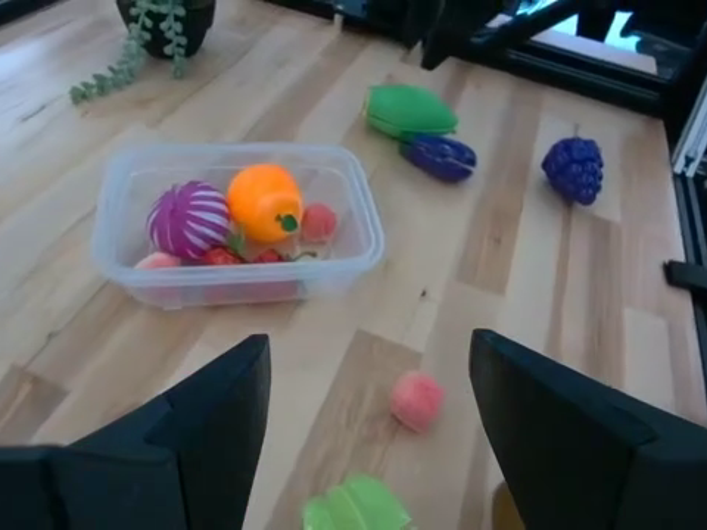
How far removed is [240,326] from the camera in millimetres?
304

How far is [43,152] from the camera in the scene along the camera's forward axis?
0.380 m

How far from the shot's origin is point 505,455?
0.298 feet

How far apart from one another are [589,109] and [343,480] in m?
0.522

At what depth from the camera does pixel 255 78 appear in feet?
1.667

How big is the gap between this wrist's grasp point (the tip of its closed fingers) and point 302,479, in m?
0.171

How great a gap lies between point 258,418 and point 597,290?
0.355 metres

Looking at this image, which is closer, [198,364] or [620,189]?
[198,364]

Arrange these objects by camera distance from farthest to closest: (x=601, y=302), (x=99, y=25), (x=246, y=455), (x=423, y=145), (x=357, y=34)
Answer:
(x=357, y=34) > (x=99, y=25) > (x=423, y=145) > (x=601, y=302) > (x=246, y=455)

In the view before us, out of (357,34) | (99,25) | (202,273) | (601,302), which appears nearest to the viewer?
(202,273)

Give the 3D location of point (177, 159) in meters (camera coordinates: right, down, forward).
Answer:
(-0.125, -0.074, 0.330)

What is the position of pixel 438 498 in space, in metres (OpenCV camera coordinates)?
(0.045, 0.125, 0.256)

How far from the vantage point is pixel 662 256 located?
1.376ft

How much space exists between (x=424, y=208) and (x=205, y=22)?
1.013 feet

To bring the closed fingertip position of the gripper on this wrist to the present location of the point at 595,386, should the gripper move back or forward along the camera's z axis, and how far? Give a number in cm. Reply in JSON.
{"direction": "back", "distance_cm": 3.2}

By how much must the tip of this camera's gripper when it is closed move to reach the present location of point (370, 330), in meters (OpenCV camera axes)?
(0.007, 0.023, 0.210)

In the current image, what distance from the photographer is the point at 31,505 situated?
34mm

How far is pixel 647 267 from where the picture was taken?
407 mm

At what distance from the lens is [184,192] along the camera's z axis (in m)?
0.308

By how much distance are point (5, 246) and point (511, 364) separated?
1.154 feet

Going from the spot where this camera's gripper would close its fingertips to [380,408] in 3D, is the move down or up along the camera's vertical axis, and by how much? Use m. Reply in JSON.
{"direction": "down", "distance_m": 0.065}

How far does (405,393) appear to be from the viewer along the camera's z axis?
268mm

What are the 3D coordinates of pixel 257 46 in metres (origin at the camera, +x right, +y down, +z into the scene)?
(-0.114, -0.257, 0.556)

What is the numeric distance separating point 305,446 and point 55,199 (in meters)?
0.265

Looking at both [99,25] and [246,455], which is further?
[99,25]

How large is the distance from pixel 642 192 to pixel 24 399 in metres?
0.538
